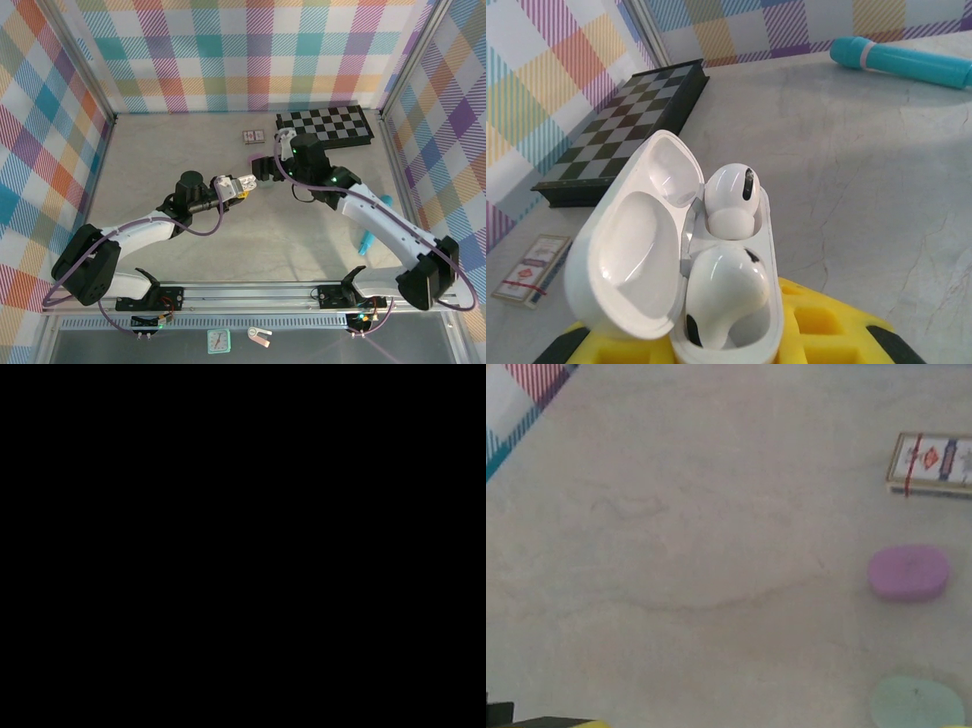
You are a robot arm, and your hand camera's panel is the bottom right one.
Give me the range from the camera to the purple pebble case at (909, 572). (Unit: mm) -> It's 346 mm away.
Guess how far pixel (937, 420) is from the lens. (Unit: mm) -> Somewhere near 449 mm.
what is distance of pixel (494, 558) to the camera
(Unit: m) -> I'd say 0.561 m.
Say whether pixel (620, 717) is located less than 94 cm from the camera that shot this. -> yes
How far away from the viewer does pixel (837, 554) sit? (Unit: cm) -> Depth: 40.5 cm.
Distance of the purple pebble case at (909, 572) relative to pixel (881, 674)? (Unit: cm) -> Approximately 8.0 cm.
